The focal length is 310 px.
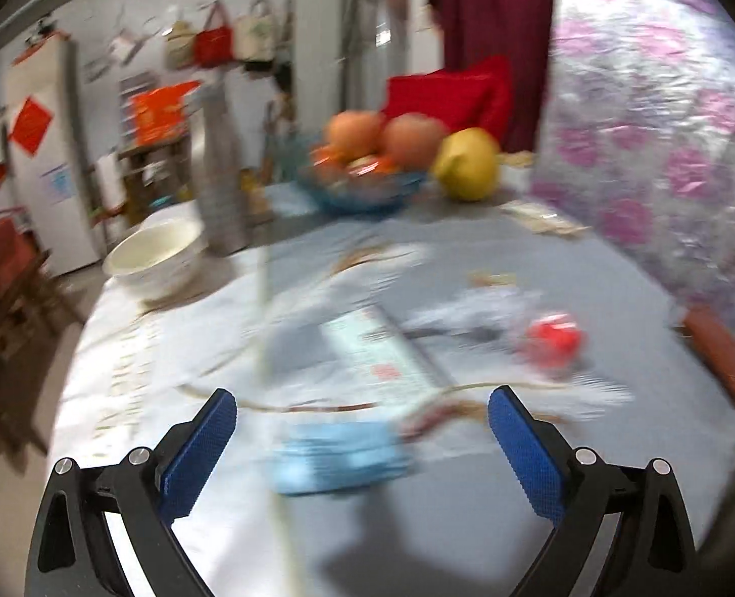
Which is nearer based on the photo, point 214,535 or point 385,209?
point 214,535

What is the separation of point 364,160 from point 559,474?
420mm

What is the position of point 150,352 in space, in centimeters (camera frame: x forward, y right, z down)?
(23.7, -20.1, 4.9)

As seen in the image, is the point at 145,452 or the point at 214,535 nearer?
the point at 145,452

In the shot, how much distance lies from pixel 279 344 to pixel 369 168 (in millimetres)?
270

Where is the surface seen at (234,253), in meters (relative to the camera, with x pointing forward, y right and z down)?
(0.371, -0.170, -0.058)

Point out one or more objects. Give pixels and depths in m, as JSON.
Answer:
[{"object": "metal bottle", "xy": [220, 182], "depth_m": 0.327}, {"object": "light blue wrapper", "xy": [339, 457], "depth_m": 0.147}, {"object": "red scrap", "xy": [554, 341], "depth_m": 0.200}, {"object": "fruit bowl", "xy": [362, 182], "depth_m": 0.404}, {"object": "grey tablecloth", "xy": [463, 526], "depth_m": 0.140}, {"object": "pale flat packet", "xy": [377, 351], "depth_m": 0.219}]

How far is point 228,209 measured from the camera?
35.0cm

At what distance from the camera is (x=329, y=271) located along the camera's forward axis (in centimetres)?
33.2

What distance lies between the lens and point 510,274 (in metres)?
0.34

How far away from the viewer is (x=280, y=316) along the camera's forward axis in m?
0.28

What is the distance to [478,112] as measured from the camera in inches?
30.78

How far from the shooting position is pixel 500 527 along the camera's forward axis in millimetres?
137

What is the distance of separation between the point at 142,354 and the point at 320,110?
236.4 cm

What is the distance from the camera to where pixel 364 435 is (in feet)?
0.53

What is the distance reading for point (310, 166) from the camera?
391mm

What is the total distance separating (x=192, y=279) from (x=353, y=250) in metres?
0.19

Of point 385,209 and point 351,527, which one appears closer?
point 351,527
